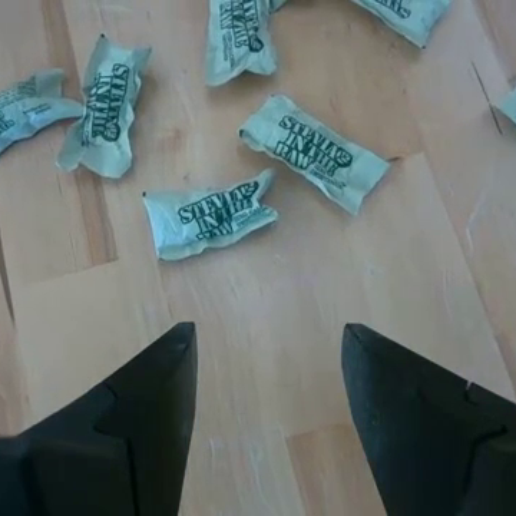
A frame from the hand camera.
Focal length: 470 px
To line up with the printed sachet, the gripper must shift left.
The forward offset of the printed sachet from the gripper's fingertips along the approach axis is 7 centimetres.
